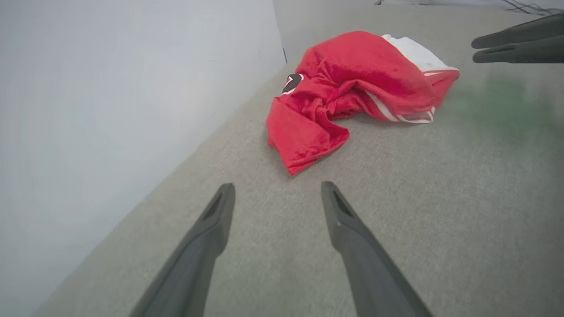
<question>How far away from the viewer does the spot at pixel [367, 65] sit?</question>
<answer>Maybe 25.8 cm.</answer>
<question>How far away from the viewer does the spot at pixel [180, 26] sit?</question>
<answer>Somewhere near 43.6 cm.</answer>
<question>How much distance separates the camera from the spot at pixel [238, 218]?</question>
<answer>It's about 24.3 cm away.</answer>
